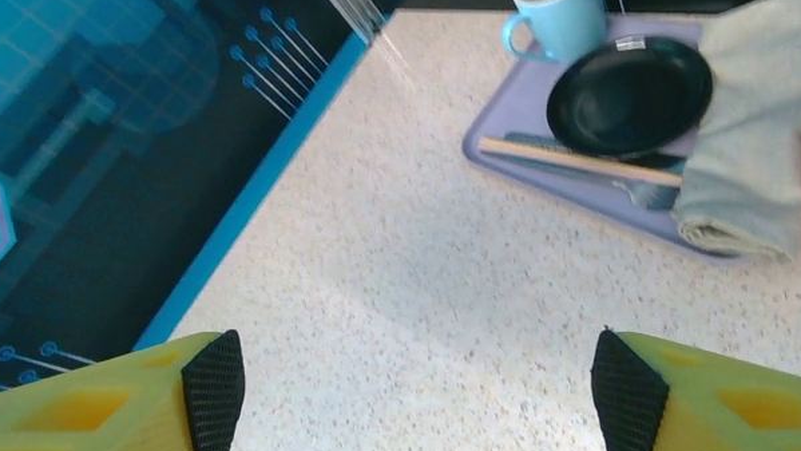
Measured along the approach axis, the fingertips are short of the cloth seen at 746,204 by 24.7 centimetres.
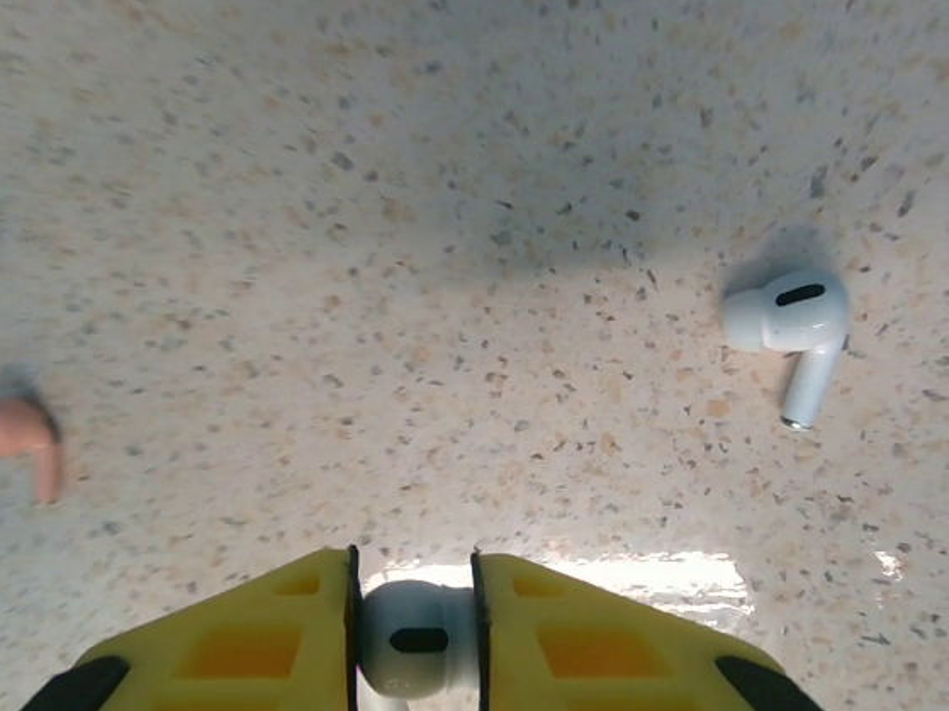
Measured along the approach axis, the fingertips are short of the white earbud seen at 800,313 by 4.4 centimetres.
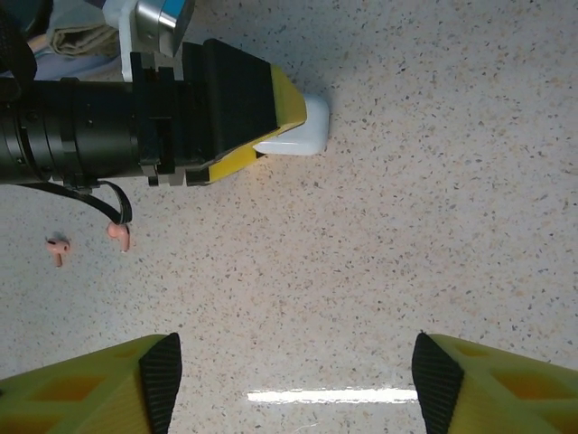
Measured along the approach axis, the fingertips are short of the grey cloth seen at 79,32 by 25.8 centimetres.
